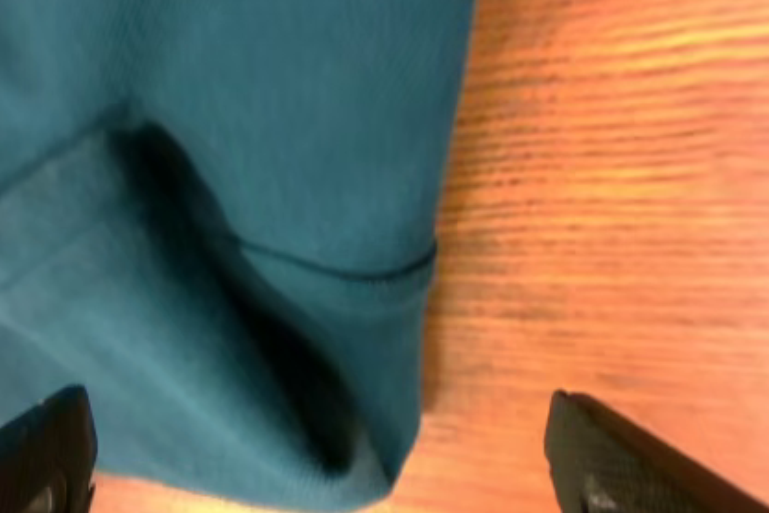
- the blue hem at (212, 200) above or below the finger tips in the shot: above
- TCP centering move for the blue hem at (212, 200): 2.8 cm left; 1.3 cm up
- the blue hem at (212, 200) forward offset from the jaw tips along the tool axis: 5.5 cm
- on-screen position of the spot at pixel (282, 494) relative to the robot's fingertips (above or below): below
